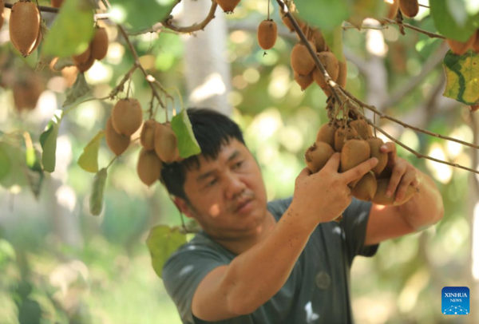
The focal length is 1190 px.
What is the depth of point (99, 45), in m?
1.857
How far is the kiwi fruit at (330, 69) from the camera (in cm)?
177.8
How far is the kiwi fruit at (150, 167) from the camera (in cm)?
197.3
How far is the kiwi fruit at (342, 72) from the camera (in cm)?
181.3
